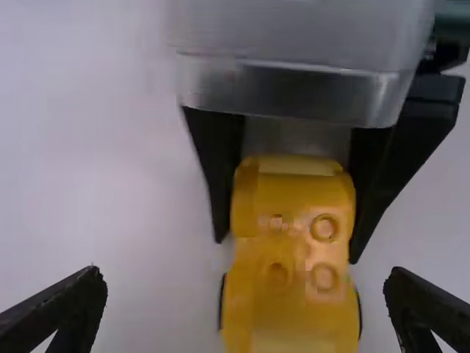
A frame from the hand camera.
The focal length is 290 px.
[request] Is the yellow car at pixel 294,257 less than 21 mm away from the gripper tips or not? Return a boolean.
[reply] false
